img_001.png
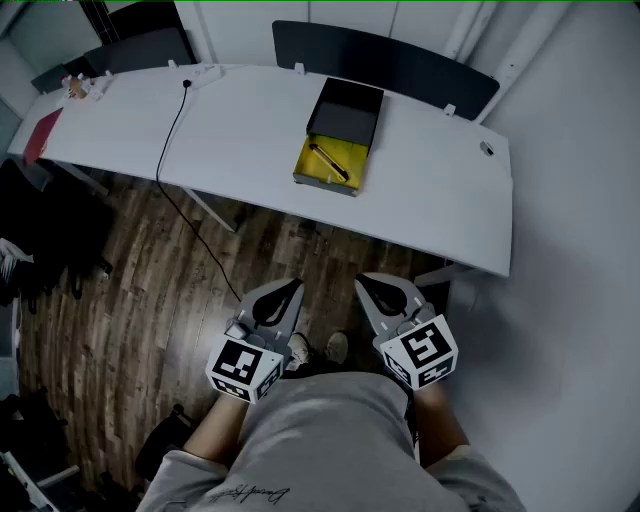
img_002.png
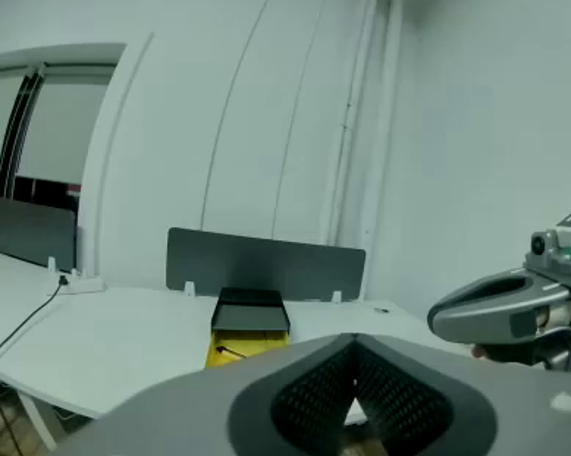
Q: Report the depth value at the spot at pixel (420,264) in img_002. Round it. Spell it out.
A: Eighty-seven centimetres.
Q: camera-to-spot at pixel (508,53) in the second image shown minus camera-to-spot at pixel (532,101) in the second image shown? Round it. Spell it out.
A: Six centimetres.
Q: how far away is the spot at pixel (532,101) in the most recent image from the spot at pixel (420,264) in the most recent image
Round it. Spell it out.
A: Eighty-three centimetres.
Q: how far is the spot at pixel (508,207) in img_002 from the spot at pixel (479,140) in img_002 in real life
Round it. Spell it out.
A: Thirty-three centimetres.
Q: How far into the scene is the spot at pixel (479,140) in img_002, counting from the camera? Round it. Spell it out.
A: Sixty-two centimetres.
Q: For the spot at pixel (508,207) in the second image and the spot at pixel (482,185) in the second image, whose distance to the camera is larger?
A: The spot at pixel (482,185) in the second image.
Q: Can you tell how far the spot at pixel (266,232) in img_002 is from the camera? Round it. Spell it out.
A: One hundred one centimetres.
